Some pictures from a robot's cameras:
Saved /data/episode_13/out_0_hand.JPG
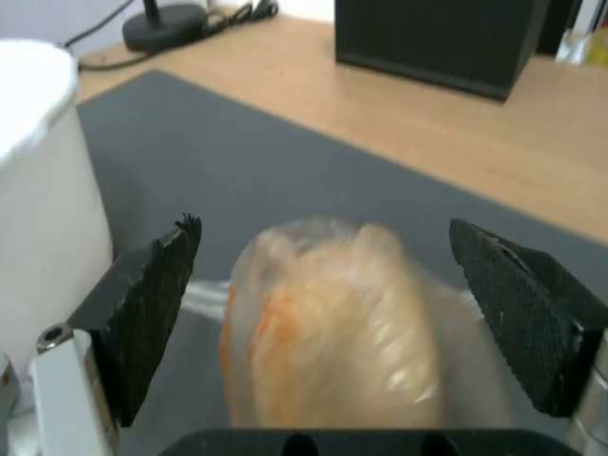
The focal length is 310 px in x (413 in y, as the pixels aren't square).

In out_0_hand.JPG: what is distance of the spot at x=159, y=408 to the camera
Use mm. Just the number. 142
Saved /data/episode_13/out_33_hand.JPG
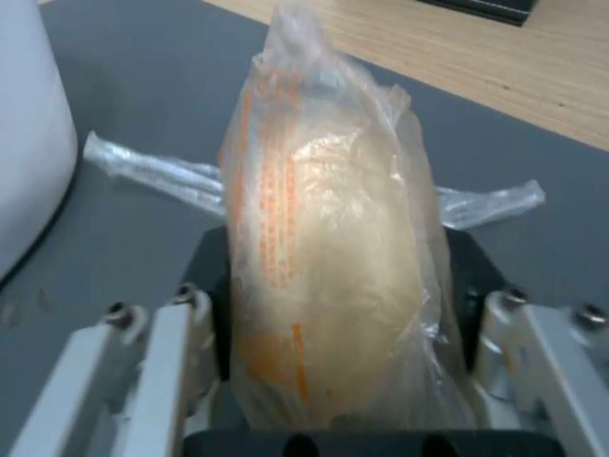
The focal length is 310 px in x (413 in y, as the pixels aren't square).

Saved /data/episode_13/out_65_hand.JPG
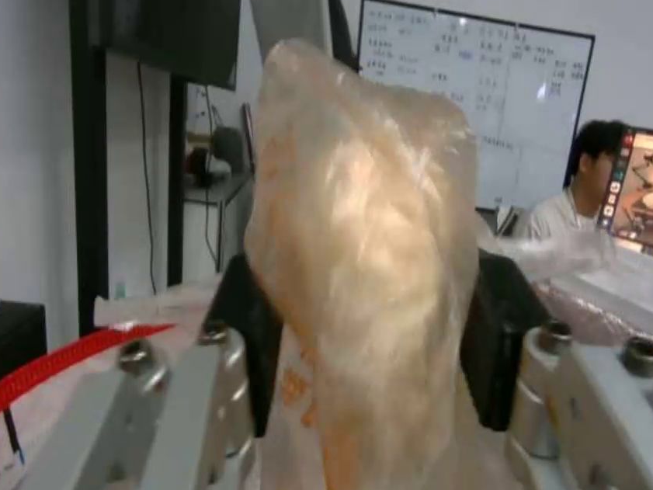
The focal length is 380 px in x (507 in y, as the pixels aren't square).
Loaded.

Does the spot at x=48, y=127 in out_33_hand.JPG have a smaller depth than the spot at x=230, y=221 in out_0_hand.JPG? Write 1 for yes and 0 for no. 1
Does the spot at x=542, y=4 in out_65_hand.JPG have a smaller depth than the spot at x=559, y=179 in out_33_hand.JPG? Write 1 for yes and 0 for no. 0
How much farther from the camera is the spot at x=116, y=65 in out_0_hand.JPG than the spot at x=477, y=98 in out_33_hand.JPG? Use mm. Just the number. 267
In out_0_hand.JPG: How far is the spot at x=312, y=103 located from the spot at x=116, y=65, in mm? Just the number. 334
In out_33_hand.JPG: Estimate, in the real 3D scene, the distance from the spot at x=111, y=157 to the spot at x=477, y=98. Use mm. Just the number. 217
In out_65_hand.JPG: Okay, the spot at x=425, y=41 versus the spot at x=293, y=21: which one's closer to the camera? spot at x=293, y=21
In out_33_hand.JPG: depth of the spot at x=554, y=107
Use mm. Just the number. 181
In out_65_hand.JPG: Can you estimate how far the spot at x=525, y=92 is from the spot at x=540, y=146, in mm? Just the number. 316
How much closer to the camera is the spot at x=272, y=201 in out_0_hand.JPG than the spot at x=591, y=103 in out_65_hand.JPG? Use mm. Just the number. 2360
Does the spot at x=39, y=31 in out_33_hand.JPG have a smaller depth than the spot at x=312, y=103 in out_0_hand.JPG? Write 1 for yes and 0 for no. 1
